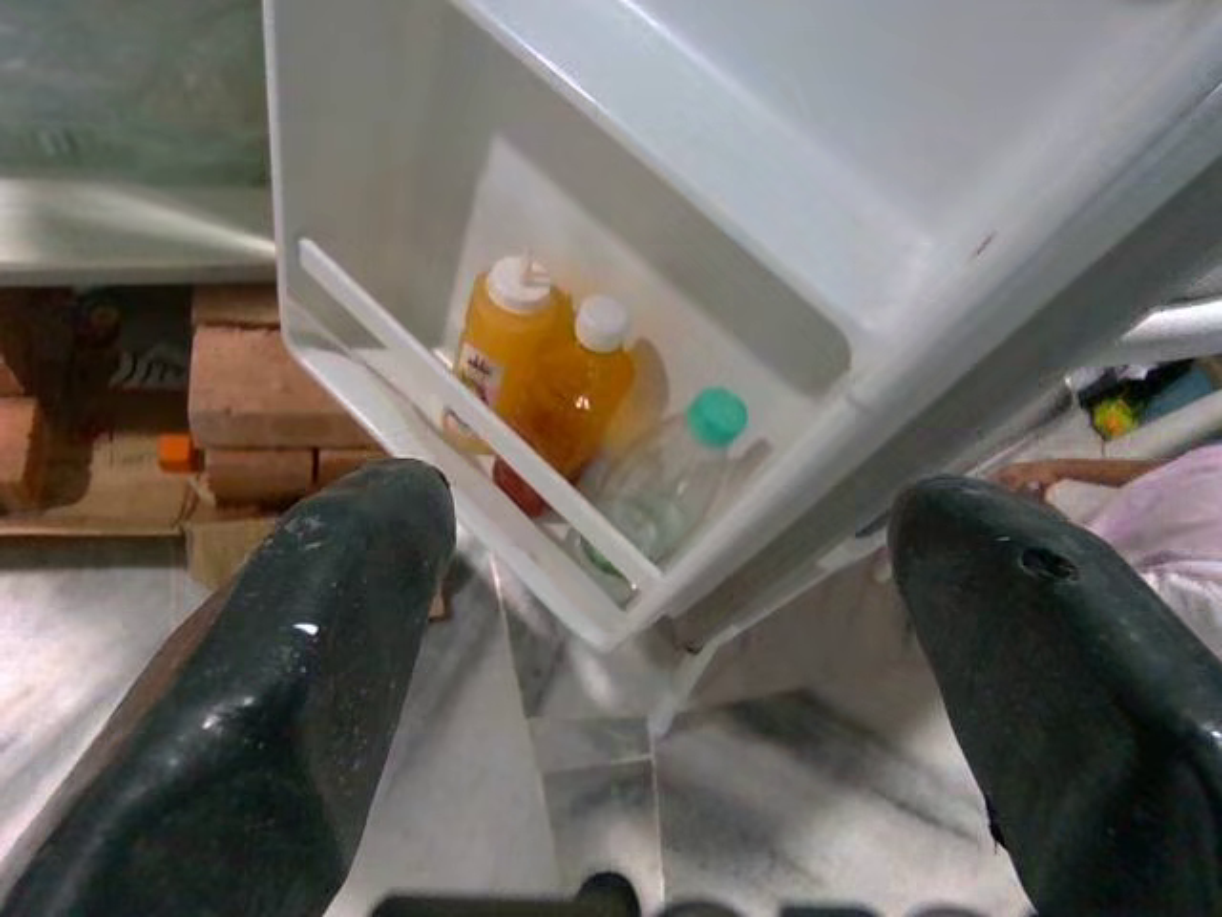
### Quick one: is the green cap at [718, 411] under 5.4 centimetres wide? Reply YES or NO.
YES.

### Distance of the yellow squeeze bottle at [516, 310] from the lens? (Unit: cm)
46.0 centimetres.

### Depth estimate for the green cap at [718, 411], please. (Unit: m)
0.385 metres.

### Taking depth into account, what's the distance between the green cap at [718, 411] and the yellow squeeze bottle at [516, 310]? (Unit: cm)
14.8 centimetres.

